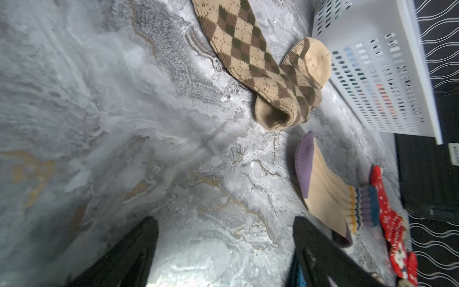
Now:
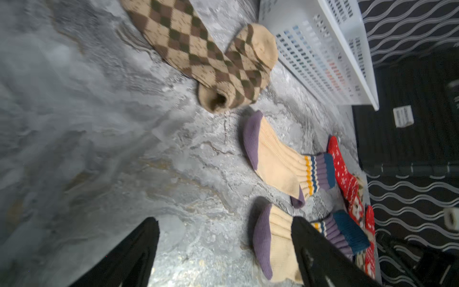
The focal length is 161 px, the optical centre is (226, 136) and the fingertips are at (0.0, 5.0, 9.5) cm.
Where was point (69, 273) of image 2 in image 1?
out of view
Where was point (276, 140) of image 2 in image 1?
[323, 165]
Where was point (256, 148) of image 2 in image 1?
[309, 174]
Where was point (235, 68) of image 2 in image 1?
[291, 83]
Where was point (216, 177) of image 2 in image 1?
[263, 200]
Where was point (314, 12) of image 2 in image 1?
[388, 30]
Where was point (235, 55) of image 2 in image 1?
[290, 69]
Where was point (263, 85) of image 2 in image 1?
[315, 104]
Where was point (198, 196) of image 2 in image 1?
[244, 221]
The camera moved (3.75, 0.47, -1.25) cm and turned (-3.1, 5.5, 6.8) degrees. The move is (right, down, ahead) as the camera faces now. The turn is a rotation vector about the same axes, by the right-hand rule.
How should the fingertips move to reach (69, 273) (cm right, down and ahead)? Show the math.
Match in image 1: out of view, so can't triangulate
Depth ≈ 9.7 cm
Right of the camera ≈ -9.5 cm
Down from the camera ≈ 7.8 cm
Offset = (right, down, depth) - fingertips = (-9.5, 7.8, 9.7) - (0.0, 5.0, 9.5) = (-9.5, 2.8, 0.2) cm
Is that point where the fingertips would close? no
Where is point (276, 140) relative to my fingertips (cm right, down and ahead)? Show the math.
Match in image 1: (323, 165)
Lens distortion: small
With the camera's turn undone = (323, 165) rotated by (3.1, -5.5, -6.8) degrees = (305, 145)
Disparity in x = 305 - 276 = 29 px
Pixels from centre = 305 - 226 = 79 px
Depth = (focal length * move right - pixels from centre * move ahead) / disparity = (161 * 3.75 - 79 * (-1.25)) / 29 = (603.75 - (-98.75)) / 29 = 702.5 / 29 = 24.2 cm
Right of the camera = (x - centre x) * depth / focal length = (276 - 226) * 24.2 / 161 = 7.5 cm
Down from the camera = (y - centre y) * depth / focal length = (140 - 136) * 24.2 / 161 = 0.6 cm
Offset = (right, down, depth) - fingertips = (7.5, 0.6, 24.2) - (0.0, 5.0, 9.5) = (7.5, -4.4, 14.7) cm
Is that point where the fingertips would close? no
